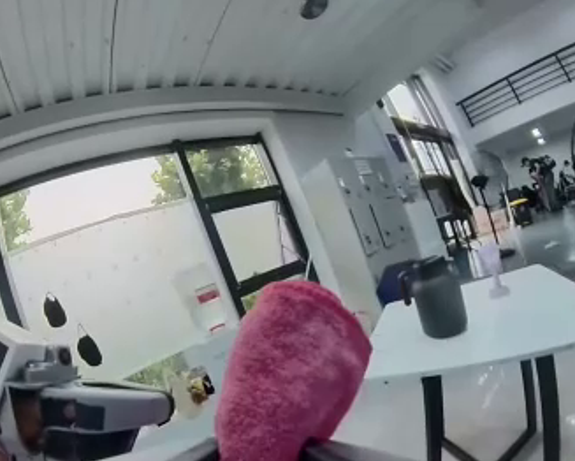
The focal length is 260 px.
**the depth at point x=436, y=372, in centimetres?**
50.9 centimetres

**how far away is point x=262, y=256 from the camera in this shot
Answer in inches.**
101.9 inches

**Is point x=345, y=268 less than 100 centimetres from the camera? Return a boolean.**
false

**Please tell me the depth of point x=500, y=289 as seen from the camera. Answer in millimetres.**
786 millimetres

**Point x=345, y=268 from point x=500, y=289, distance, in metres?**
1.651 metres

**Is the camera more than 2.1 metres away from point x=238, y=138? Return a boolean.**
true

